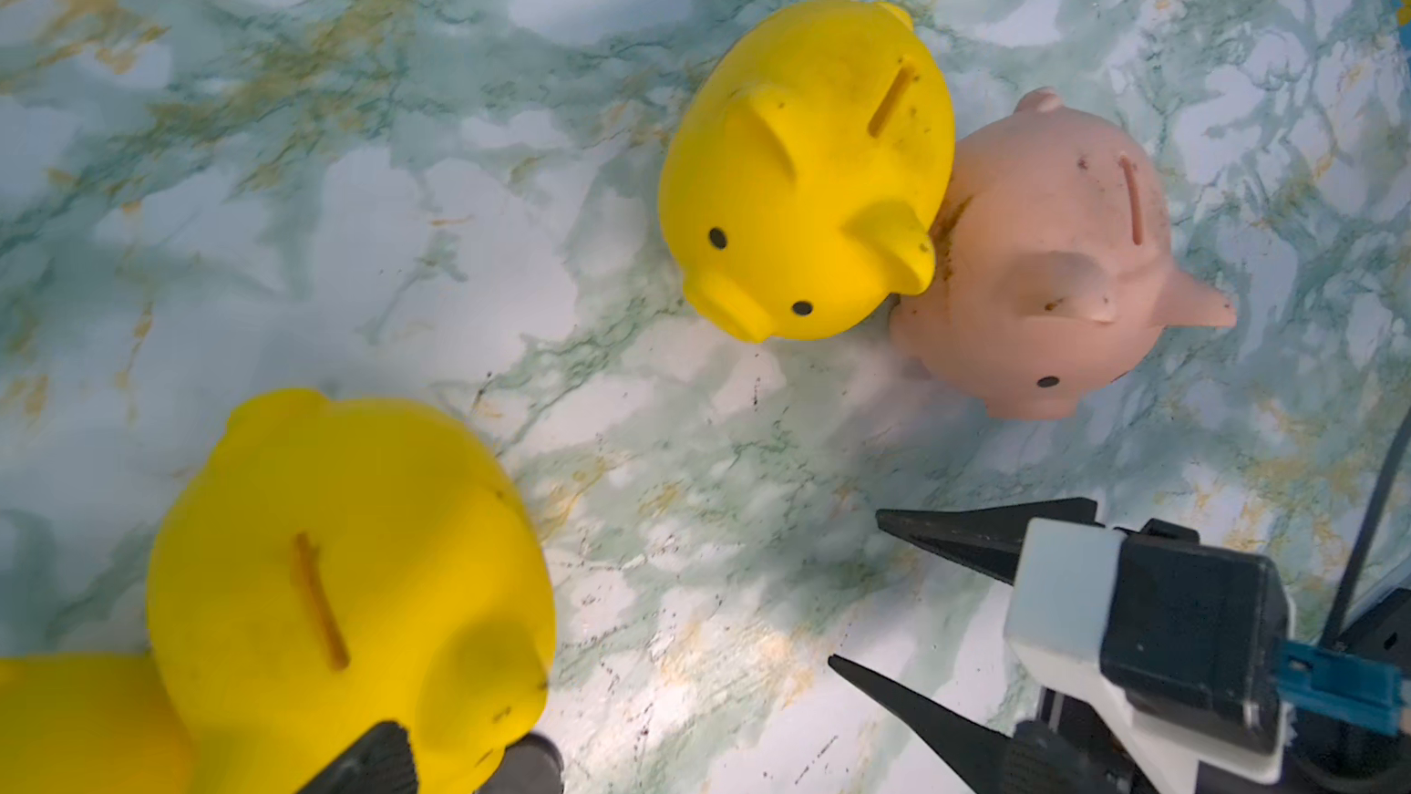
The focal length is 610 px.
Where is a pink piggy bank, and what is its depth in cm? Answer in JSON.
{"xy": [1060, 289], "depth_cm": 21.0}
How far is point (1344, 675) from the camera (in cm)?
12.4
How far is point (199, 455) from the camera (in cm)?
22.1
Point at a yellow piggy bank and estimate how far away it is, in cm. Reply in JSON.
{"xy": [810, 152], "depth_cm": 18.1}
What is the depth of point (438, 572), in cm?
15.8
